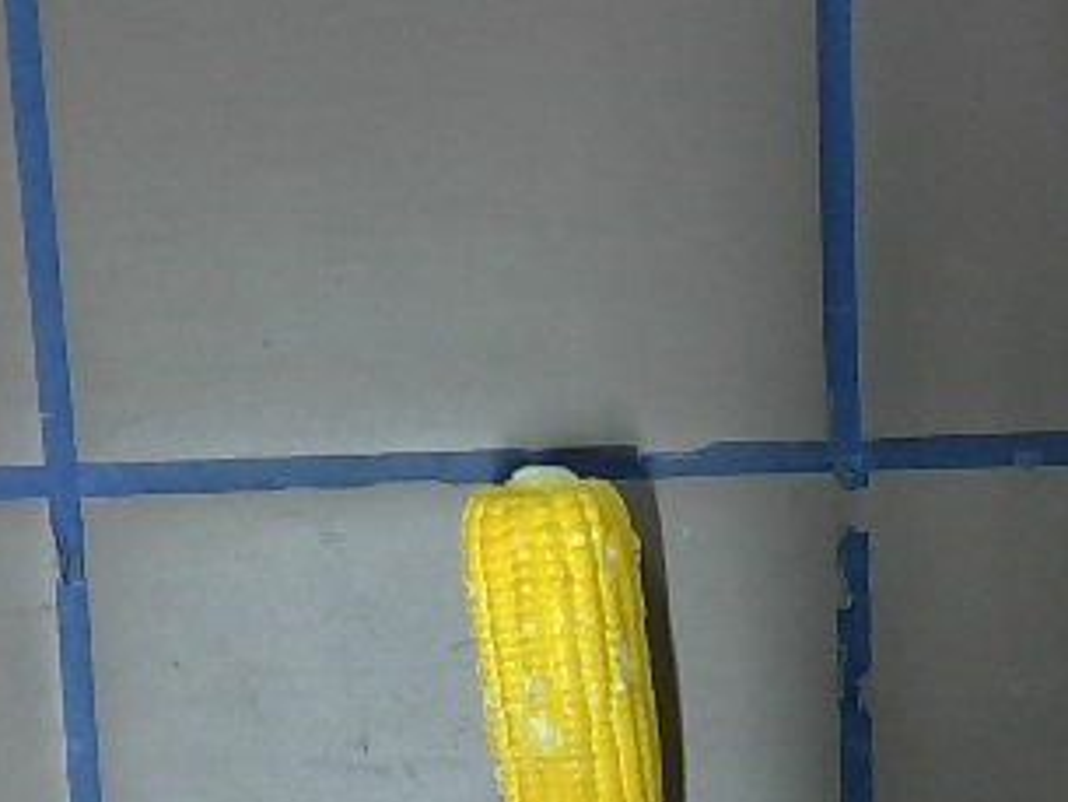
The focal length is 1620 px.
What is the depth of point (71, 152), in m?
0.49
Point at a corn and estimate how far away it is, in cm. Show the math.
Position in the image: (555, 600)
Endpoints: (498, 786), (659, 768)
Apparent size = sqrt((659 - 498)^2 + (786 - 768)^2) = 162 px
Real size: about 4.6 cm
Depth = focal length * real size / apparent size = 1620 * 4.6 / 162 = 46.0 cm
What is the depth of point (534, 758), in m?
0.46
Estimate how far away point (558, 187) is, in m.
0.48
